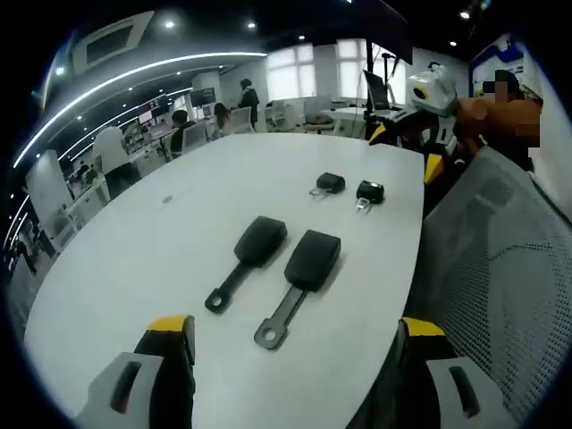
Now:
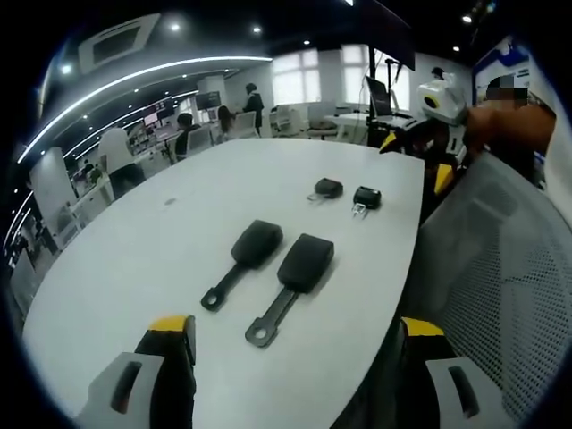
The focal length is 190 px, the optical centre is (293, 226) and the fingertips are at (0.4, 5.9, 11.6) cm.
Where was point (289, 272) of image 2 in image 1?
[296, 270]
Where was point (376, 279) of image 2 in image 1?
[383, 275]
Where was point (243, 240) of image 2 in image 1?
[246, 238]
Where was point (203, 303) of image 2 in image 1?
[207, 305]
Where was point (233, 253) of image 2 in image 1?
[236, 251]
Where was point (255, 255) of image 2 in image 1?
[258, 253]
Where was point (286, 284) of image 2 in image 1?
[294, 283]
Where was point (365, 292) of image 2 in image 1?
[374, 289]
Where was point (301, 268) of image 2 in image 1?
[309, 266]
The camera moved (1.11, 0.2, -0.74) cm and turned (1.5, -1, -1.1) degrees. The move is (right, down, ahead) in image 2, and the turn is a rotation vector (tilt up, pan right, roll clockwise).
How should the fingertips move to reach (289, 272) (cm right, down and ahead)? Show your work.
Same point in image 1: (296, 270)
Lens distortion: small
With the camera's turn undone = (296, 270) rotated by (-1.5, 1, 1.1) degrees = (298, 275)
Disparity in x = 298 - 289 = 9 px, too small to triangulate
Depth ~ 21.9 cm
Right of the camera = (x - centre x) * depth / focal length = (289 - 293) * 21.9 / 190 = -0.5 cm
Down from the camera = (y - centre y) * depth / focal length = (272 - 226) * 21.9 / 190 = 5.3 cm
Offset = (right, down, depth) - fingertips = (-0.5, 5.3, 21.9) - (0.4, 5.9, 11.6) = (-0.9, -0.6, 10.3) cm
Would the fingertips close on that exact spot? no
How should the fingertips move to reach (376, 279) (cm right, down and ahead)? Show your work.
Same point in image 1: (383, 275)
Lens distortion: too large to triangulate
Depth ~ 22.0 cm
Right of the camera ~ 10.6 cm
Down from the camera ~ 6.7 cm
Offset = (right, down, depth) - fingertips = (10.6, 6.7, 22.0) - (0.4, 5.9, 11.6) = (10.2, 0.8, 10.4) cm
Would the fingertips close on that exact spot? no
